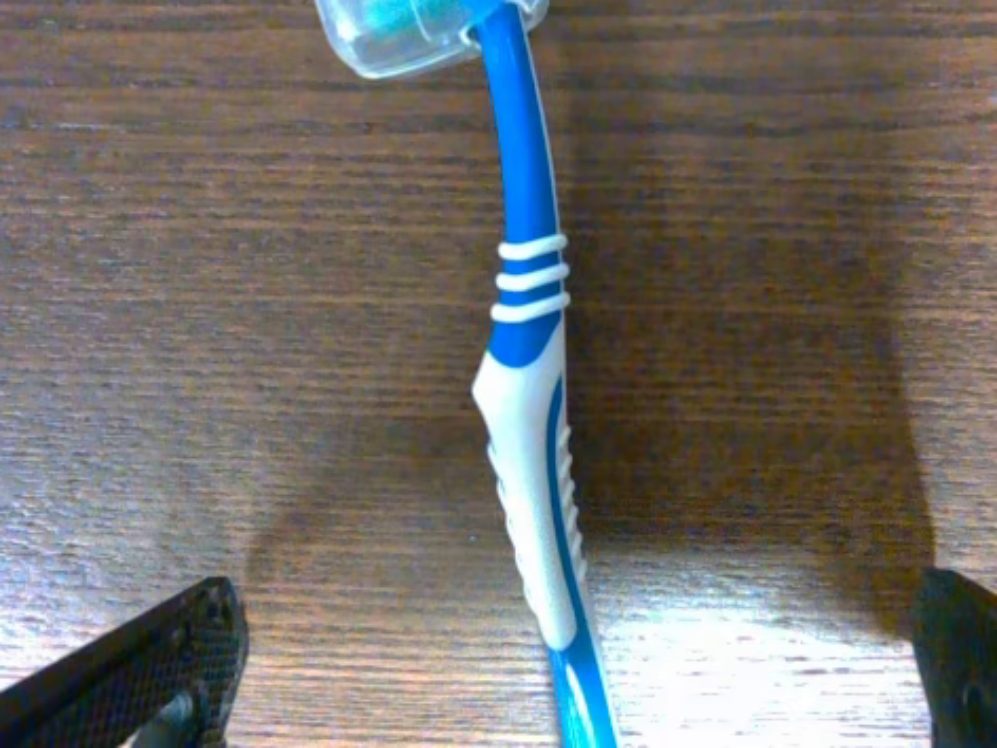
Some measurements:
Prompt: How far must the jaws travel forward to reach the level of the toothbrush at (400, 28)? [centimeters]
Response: ~1.0 centimeters

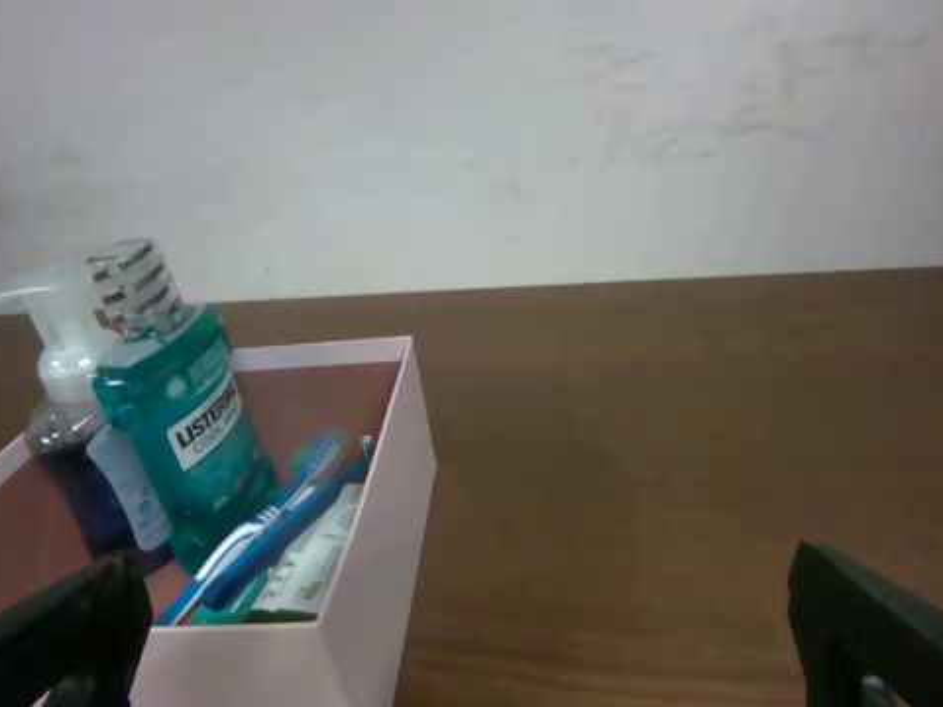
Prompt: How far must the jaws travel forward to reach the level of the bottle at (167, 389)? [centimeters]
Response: ~18.8 centimeters

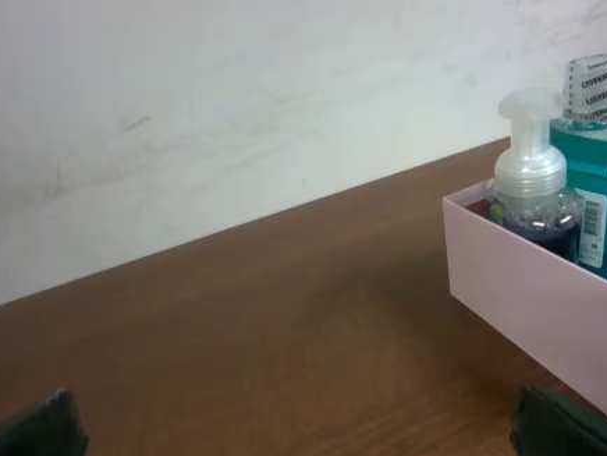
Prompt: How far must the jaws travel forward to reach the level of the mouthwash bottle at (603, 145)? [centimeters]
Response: ~20.7 centimeters

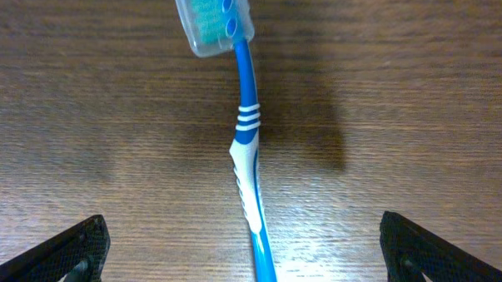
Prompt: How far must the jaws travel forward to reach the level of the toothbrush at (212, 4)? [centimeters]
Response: ~3.1 centimeters

